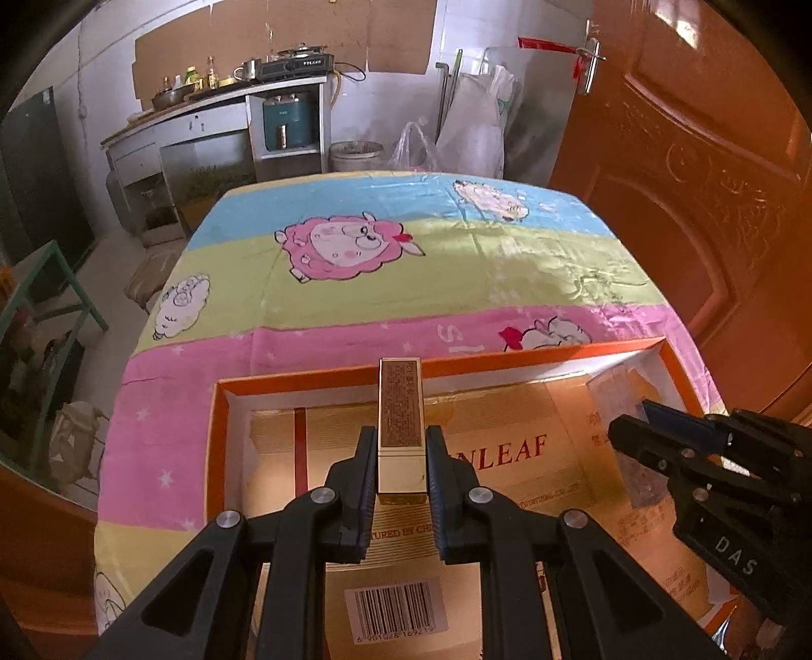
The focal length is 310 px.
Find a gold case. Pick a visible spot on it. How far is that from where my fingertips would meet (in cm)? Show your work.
Where the fingertips would meet: pixel (402, 436), depth ~ 13.1 cm
Gold case: pixel (401, 406), depth ~ 11.9 cm
Forward = object depth - fingertip depth = 11.9 - 13.1 = -1.2 cm
Right of the fingertips ~ 0.0 cm
Down from the fingertips ~ -1.5 cm
Distance = sqrt(forward**2 + right**2 + down**2) = sqrt((-1.2)**2 + 0.0**2 + (-1.5)**2) = 1.9 cm
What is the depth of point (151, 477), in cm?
12.6
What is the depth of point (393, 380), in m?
0.127
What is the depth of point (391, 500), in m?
0.105
